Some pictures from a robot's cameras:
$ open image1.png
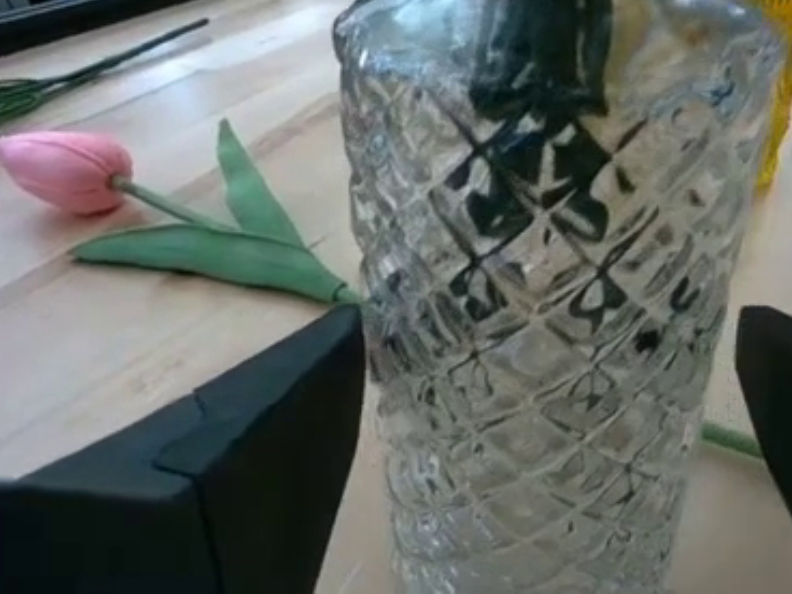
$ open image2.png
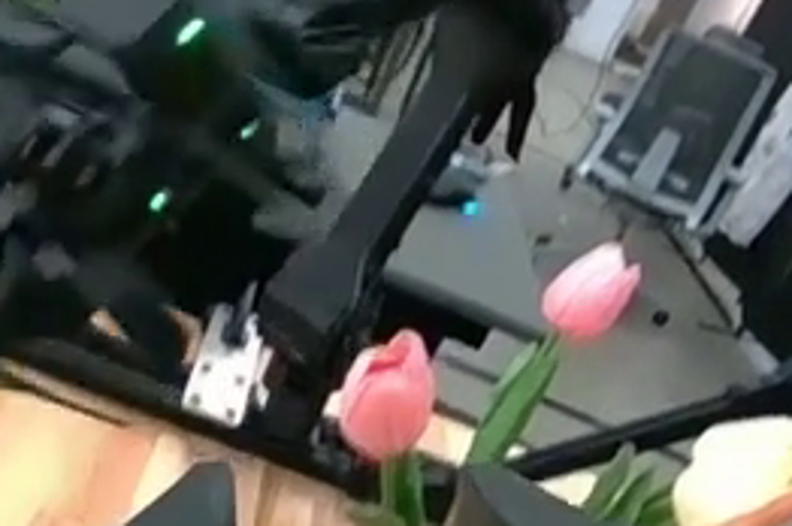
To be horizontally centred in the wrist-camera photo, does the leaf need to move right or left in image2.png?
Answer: Left
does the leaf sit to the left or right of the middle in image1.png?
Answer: Left
